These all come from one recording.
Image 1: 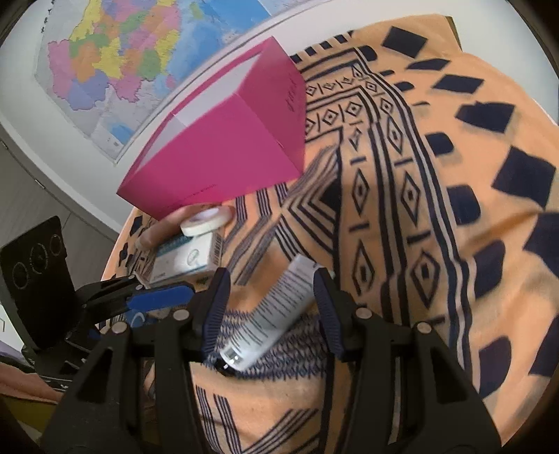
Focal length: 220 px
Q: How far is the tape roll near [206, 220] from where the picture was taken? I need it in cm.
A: 21.1 cm
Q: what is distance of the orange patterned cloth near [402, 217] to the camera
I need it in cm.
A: 12.6 cm
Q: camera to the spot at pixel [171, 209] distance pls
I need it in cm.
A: 31.1 cm
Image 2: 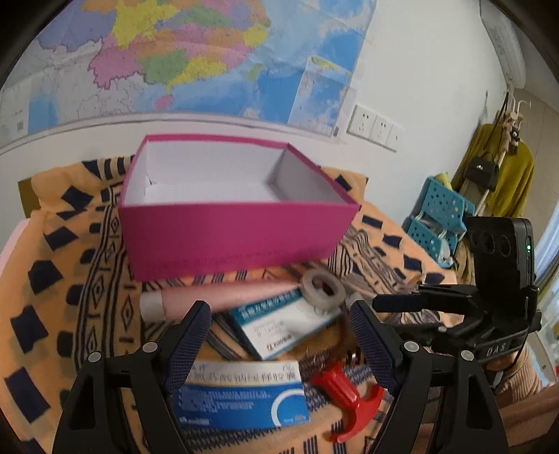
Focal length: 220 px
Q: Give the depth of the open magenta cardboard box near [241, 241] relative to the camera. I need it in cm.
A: 23.6 cm
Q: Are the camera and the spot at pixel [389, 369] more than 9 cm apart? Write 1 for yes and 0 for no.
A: 0
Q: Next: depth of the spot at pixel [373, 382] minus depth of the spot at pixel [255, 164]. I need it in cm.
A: -24.1 cm
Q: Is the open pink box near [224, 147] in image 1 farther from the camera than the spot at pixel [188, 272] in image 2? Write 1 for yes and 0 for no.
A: 0
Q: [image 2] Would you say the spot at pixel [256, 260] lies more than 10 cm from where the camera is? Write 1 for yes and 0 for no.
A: 1
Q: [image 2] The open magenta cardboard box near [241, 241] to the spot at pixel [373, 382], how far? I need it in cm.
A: 22.0 cm
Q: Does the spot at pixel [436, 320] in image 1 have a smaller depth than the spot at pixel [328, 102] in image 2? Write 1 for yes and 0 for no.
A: 1
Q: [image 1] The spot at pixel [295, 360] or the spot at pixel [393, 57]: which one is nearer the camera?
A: The spot at pixel [295, 360]
